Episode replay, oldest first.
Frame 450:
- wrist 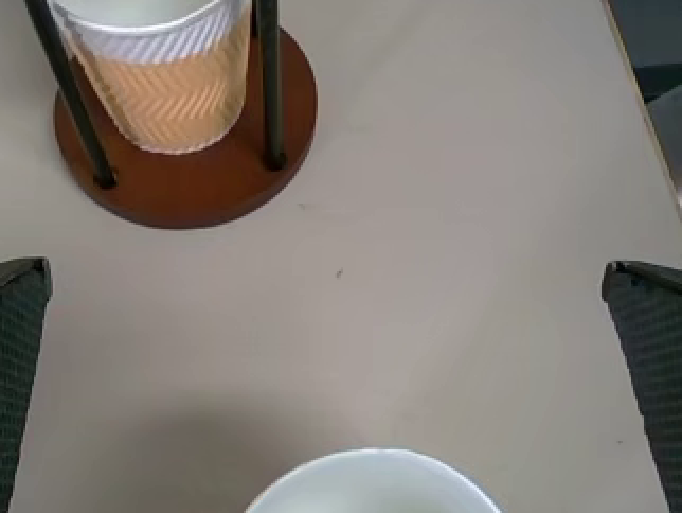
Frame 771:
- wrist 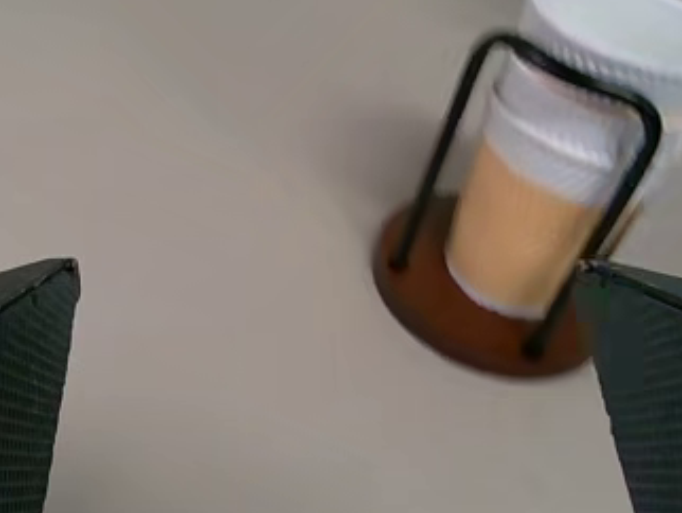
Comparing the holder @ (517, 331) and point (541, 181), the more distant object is the holder @ (517, 331).
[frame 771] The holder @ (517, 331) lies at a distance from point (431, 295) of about 3 centimeters.
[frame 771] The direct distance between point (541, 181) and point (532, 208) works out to 1 centimeter.
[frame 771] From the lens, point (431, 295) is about 33 centimeters away.
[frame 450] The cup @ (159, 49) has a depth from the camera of 24 centimeters.
